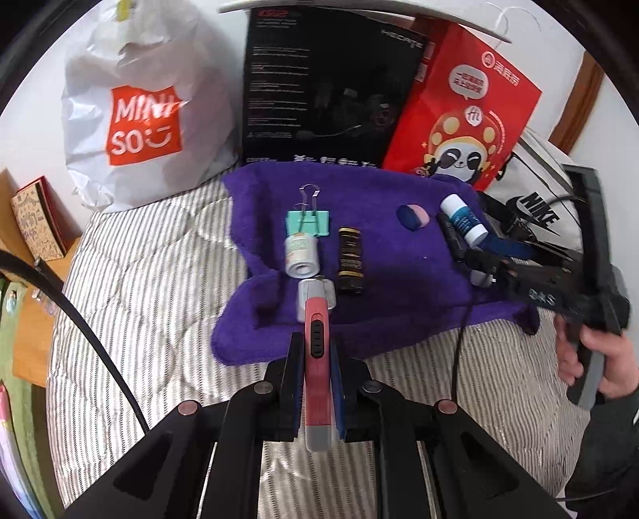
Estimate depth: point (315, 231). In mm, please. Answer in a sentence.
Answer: The estimated depth of point (315, 231) from the camera is 249 mm.
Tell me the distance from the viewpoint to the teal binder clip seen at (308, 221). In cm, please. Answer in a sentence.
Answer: The camera is separated from the teal binder clip seen at (308, 221) by 24.5 cm.
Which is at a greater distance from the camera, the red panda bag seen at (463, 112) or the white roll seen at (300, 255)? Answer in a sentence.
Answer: Of the red panda bag seen at (463, 112) and the white roll seen at (300, 255), the more remote from the camera is the red panda bag.
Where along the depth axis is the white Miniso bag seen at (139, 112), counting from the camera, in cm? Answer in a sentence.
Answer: The range from the camera to the white Miniso bag seen at (139, 112) is 14.0 cm.
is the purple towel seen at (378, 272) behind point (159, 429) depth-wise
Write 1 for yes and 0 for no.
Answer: 1
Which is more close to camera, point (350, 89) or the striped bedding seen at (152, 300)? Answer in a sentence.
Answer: Between point (350, 89) and the striped bedding seen at (152, 300), the one closer to the camera is the striped bedding seen at (152, 300).
